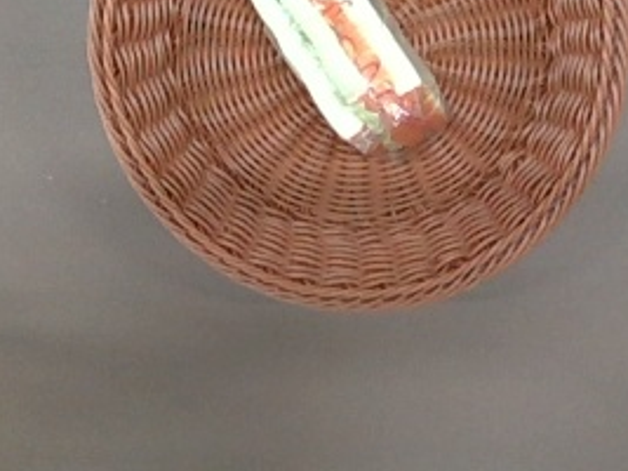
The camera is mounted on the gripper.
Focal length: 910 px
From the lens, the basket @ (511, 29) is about 52.9 cm away.
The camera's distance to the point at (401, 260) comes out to 54.9 cm.
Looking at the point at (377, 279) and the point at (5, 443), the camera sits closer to the point at (377, 279).
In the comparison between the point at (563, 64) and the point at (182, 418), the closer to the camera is the point at (563, 64).
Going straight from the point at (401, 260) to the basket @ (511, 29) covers 14.9 cm.
